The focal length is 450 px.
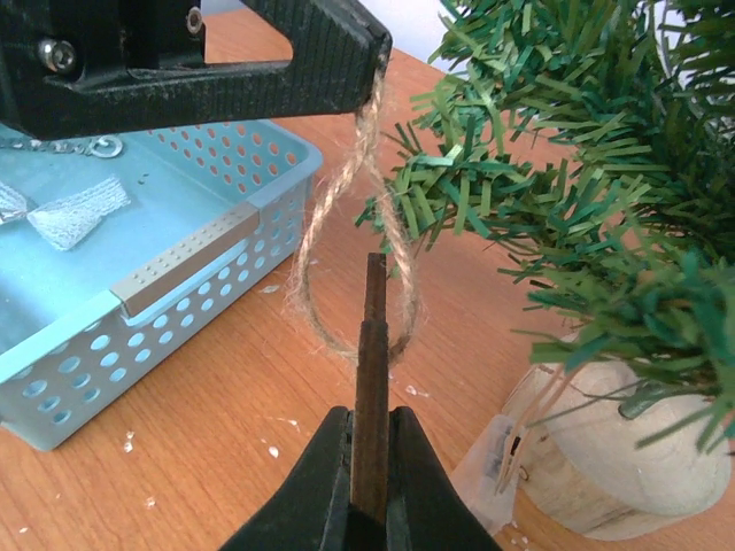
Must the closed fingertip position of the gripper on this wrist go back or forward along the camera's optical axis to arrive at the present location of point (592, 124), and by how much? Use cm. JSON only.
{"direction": "forward", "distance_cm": 3.1}

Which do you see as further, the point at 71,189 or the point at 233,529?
the point at 71,189

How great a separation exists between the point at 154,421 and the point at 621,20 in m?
0.26

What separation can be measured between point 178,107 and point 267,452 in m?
0.19

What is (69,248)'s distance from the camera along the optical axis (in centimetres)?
29.5

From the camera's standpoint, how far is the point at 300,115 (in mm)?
94

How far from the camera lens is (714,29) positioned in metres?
0.12

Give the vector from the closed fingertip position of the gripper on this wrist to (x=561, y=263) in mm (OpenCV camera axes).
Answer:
(51, -35, 25)

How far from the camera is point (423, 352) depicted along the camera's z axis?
283 millimetres

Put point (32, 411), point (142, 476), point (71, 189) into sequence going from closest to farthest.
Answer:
1. point (32, 411)
2. point (142, 476)
3. point (71, 189)

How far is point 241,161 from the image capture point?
314 millimetres

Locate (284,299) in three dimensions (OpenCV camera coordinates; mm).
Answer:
(-55, 17, 297)

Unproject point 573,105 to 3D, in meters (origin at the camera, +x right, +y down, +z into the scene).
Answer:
(0.059, -0.048, 0.127)

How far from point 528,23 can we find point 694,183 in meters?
0.07

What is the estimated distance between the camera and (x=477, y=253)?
1.147ft

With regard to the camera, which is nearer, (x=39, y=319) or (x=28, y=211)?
(x=39, y=319)

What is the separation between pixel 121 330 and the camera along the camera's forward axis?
20.7cm

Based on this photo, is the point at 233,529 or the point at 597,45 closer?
the point at 597,45

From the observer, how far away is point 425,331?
29.5 centimetres

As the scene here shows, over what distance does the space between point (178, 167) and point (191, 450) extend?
23.2 centimetres

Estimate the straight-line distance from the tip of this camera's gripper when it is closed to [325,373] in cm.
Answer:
17.4

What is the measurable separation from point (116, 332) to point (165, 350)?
0.159 ft

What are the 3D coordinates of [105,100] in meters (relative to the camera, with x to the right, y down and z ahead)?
(-0.056, -0.037, 0.095)

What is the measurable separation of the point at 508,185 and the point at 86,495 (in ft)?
0.76

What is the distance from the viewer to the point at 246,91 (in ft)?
0.30

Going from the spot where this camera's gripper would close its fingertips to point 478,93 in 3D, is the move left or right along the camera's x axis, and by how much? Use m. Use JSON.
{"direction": "right", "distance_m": 0.028}

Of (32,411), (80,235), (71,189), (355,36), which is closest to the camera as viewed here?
(355,36)
